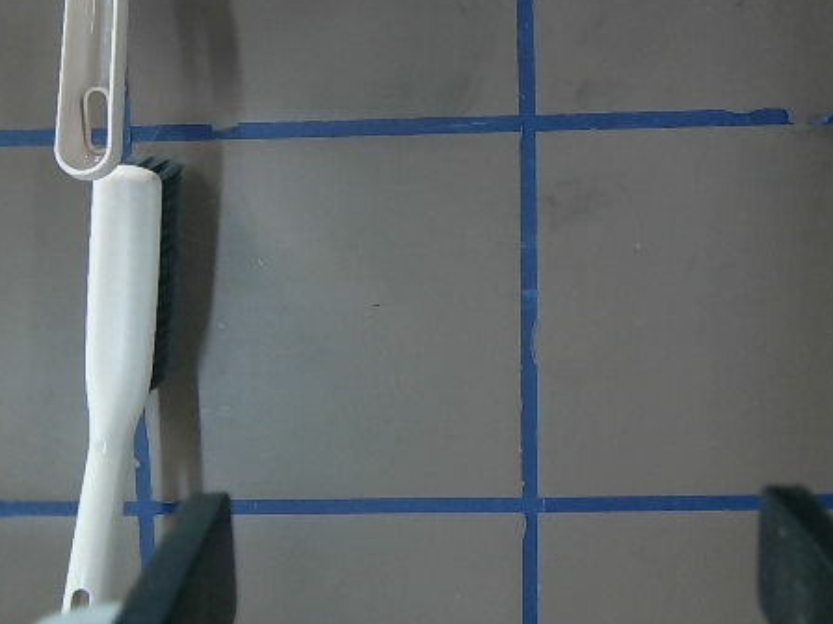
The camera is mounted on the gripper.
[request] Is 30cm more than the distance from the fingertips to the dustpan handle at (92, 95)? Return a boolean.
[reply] false
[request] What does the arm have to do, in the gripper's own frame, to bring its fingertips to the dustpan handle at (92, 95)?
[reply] left 20.1cm, up 8.5cm, forward 33.1cm
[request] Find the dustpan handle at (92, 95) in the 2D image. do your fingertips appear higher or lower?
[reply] lower
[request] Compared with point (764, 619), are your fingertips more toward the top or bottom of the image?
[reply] top
